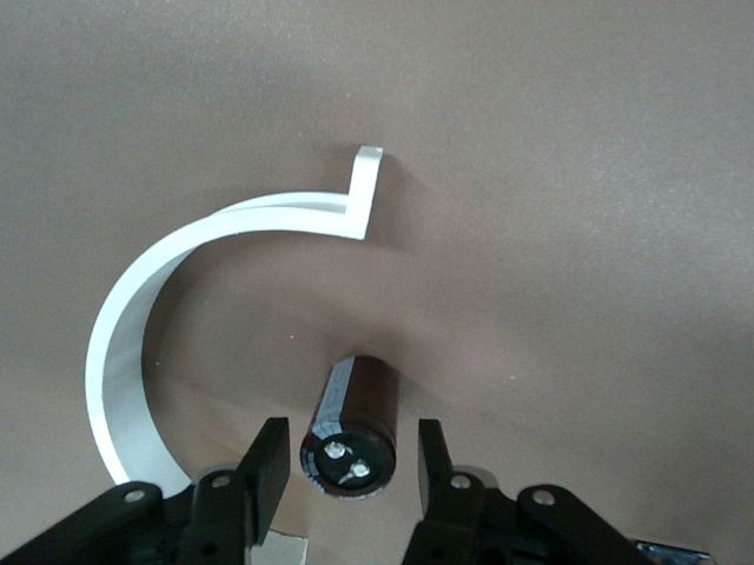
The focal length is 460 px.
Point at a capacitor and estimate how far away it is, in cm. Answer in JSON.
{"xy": [349, 441], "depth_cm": 13.0}
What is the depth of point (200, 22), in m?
0.146
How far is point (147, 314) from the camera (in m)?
0.174
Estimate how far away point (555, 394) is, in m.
0.173
